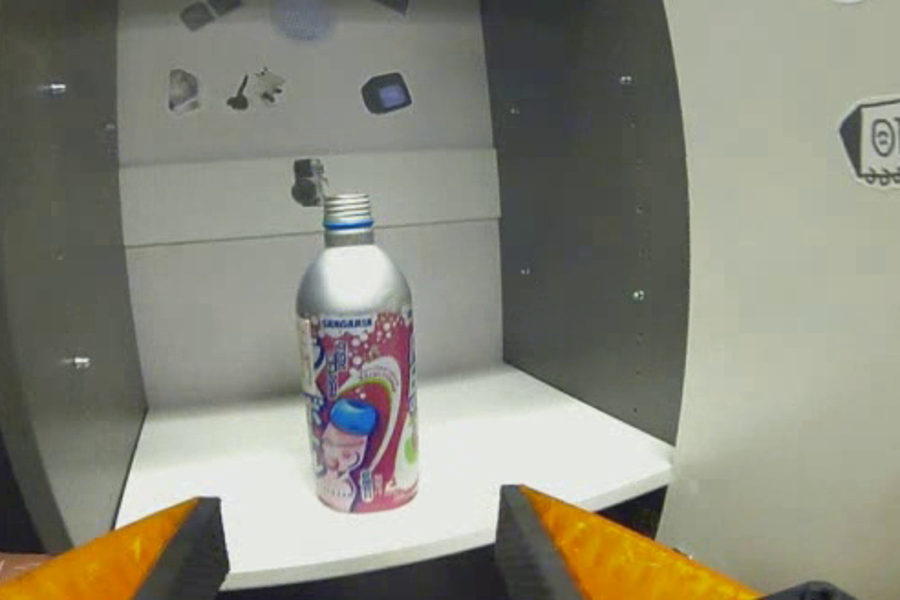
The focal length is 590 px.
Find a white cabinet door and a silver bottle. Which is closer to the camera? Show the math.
White cabinet door: pixel (835, 304), depth ≈ 21.2 cm
Silver bottle: pixel (359, 377), depth ≈ 30.0 cm
Depths: 21.2 < 30.0
Answer: white cabinet door
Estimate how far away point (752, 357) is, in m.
0.263
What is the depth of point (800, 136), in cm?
22.8
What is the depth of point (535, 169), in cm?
52.1
